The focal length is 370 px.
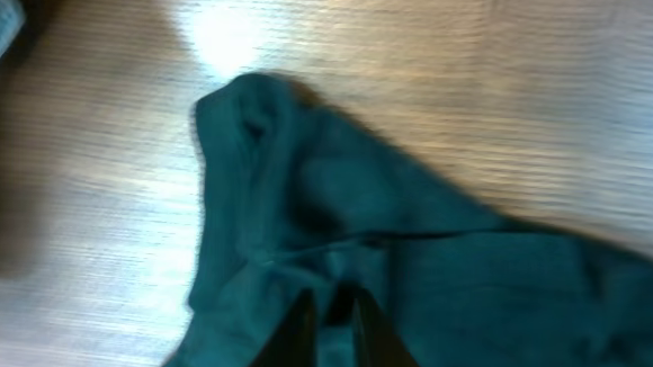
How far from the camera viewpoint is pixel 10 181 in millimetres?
165

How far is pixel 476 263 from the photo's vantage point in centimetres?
13.2

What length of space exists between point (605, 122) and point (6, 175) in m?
0.24

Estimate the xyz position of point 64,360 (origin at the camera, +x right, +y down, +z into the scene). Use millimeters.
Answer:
(-140, 95, 200)

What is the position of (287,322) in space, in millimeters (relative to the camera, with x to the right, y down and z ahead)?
(-8, 28, 74)

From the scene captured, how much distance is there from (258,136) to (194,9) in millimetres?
51

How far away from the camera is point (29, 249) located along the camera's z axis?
0.18m

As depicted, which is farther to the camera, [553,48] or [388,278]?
[388,278]

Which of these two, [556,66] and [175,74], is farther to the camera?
[175,74]

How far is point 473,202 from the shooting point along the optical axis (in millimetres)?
133

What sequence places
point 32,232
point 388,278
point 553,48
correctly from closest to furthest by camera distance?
point 553,48 → point 388,278 → point 32,232

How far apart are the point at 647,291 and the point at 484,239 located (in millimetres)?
64

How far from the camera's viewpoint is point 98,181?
0.518 ft

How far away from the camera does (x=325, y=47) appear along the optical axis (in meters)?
0.12

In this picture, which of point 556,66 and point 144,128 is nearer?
point 556,66

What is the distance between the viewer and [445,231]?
132mm

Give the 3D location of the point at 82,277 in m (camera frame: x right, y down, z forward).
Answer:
(-0.116, 0.045, 0.178)

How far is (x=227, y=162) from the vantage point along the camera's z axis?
13.2cm

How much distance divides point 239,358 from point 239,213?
0.202 feet

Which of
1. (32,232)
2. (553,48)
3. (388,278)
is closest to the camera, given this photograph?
(553,48)

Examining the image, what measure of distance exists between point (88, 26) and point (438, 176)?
0.462ft

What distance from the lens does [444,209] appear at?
0.13 meters

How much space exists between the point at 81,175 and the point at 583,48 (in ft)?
0.64
